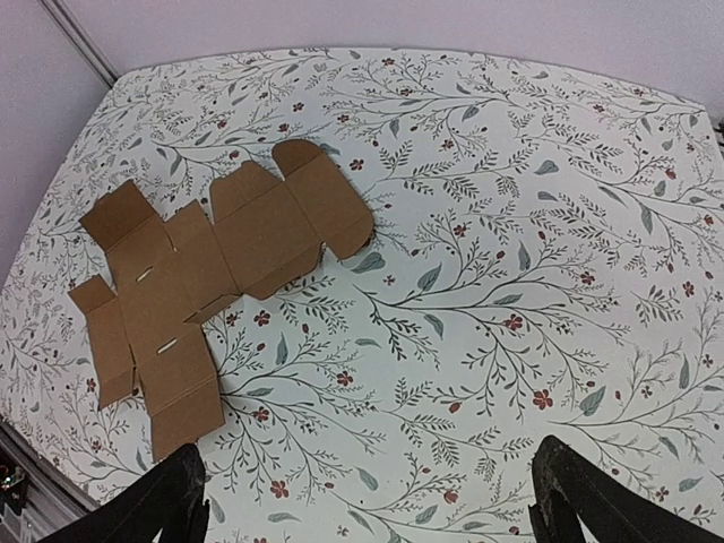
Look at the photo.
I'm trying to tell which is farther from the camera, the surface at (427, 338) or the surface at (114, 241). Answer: the surface at (114, 241)
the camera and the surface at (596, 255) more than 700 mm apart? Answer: no
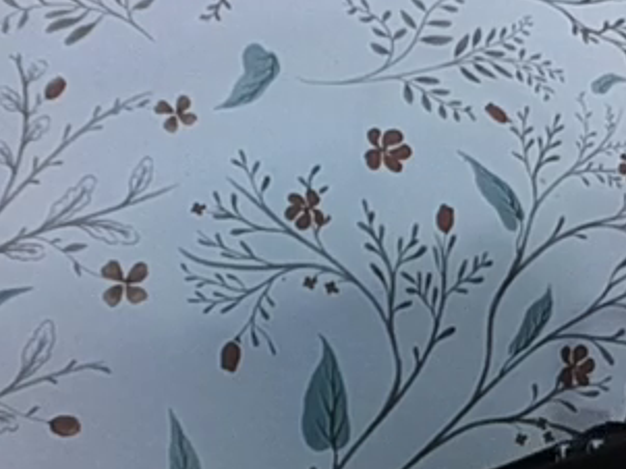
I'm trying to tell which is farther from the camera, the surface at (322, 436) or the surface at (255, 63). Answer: the surface at (255, 63)
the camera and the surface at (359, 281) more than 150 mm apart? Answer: yes
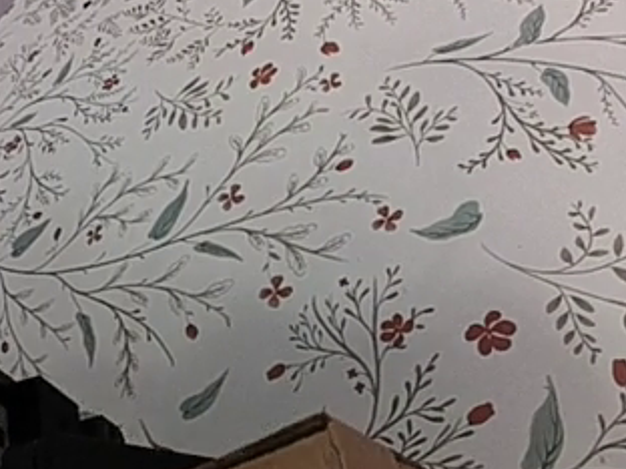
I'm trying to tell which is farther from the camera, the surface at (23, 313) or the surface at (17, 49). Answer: the surface at (17, 49)
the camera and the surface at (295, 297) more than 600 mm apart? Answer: no
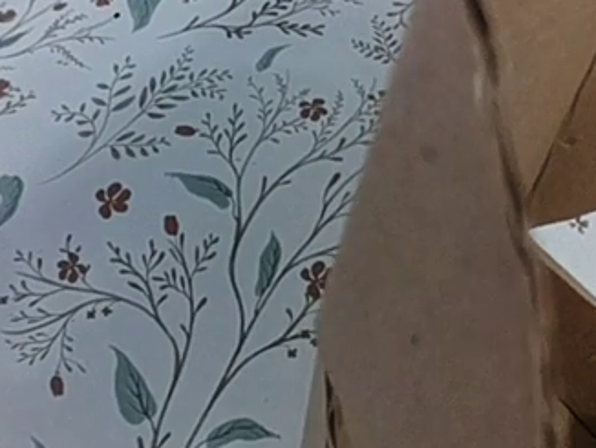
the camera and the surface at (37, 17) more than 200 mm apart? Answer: yes
